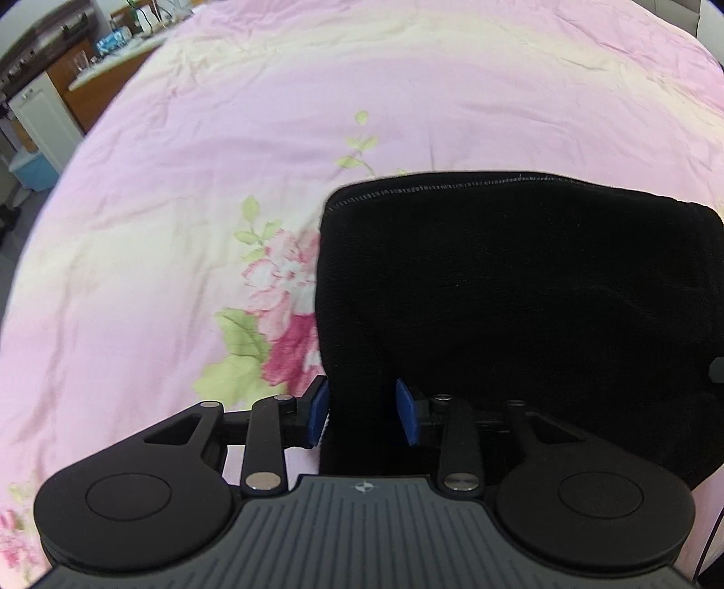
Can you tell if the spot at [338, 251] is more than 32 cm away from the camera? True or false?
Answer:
False.
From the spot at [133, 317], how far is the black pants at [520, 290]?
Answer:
27.4 cm.
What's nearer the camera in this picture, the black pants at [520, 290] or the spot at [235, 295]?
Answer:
The black pants at [520, 290].
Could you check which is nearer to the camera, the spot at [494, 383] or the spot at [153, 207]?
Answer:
The spot at [494, 383].
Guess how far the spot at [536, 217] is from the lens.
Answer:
14.7 cm.
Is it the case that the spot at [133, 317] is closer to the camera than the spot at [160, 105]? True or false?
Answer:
True.
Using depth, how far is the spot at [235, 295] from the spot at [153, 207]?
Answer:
15.2 cm.
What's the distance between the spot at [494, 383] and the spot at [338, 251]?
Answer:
9.9 cm.
